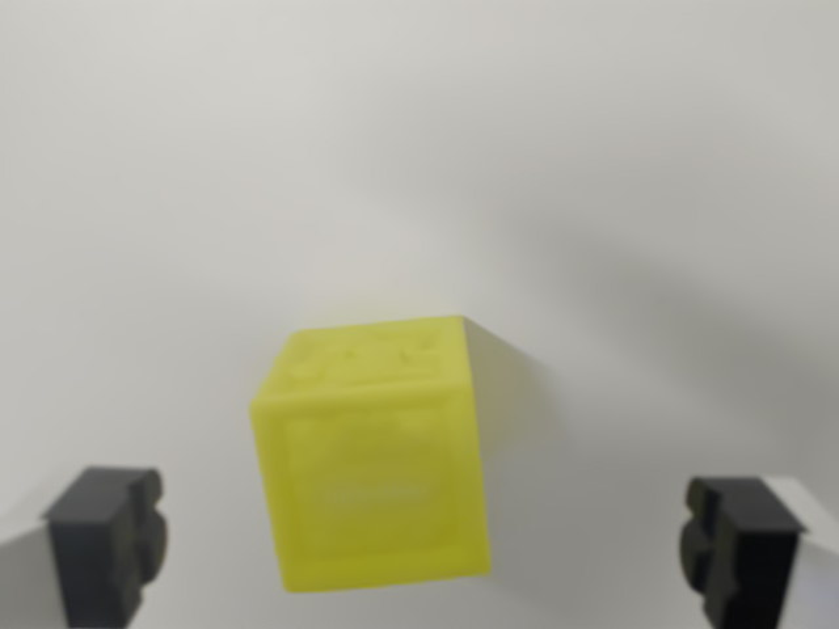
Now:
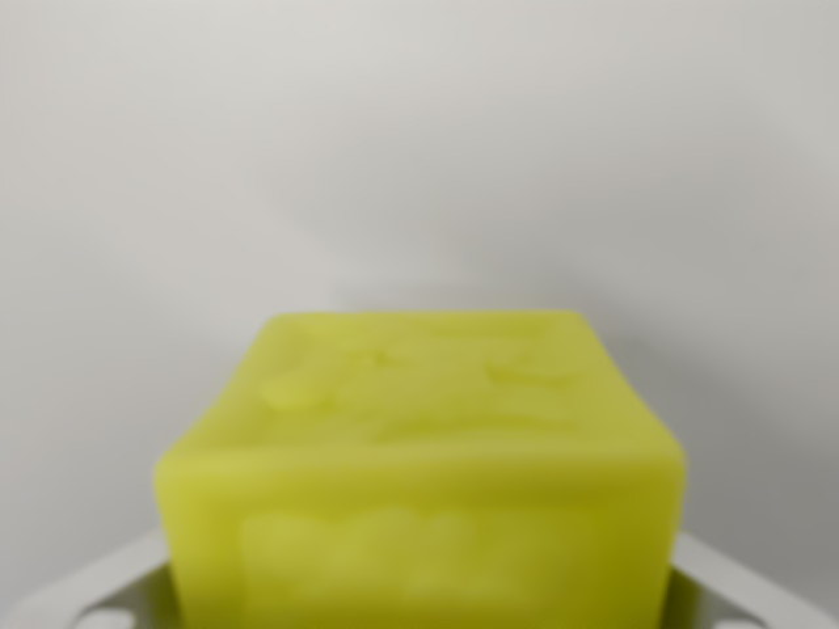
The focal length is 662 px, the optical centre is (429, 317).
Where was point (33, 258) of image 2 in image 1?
[91, 350]
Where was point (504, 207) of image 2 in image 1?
[428, 277]
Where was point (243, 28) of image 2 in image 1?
[224, 174]
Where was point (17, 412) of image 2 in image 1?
[90, 461]
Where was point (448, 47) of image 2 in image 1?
[372, 171]
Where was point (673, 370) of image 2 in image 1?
[573, 382]
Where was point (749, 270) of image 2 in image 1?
[618, 303]
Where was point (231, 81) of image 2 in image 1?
[220, 211]
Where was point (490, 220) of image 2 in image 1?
[420, 287]
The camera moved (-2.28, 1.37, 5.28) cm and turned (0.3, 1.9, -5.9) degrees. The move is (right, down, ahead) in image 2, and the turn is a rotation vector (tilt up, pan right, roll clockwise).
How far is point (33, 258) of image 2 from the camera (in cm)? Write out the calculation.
Same point in image 1: (91, 350)
Lens distortion: small
Without the rotation = (91, 350) rotated by (-0.3, -1.9, 5.9) degrees = (61, 317)
Shift in y = 317 - 258 = 59 px
Pixels from centre = 317 - 317 = 0 px
Depth = (focal length * move down - pixels from centre * move ahead) / shift = (662 * 1.37 - 0 * 5.28) / 59 = (906.94 - 0) / 59 = 906.94 / 59 = 15.4 cm
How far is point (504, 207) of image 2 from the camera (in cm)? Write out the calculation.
Same point in image 1: (428, 277)
Lens distortion: small
Without the rotation = (428, 277) rotated by (-0.3, -1.9, 5.9) degrees = (410, 279)
Shift in x = 410 - 504 = -94 px
Pixels from centre = 410 - 429 = -19 px
Depth = (focal length * move right - pixels from centre * move ahead) / shift = (662 * (-2.28) - (-19) * 5.28) / (-94) = (-1509.36 - (-100.32)) / (-94) = -1409.04 / (-94) = 15.0 cm
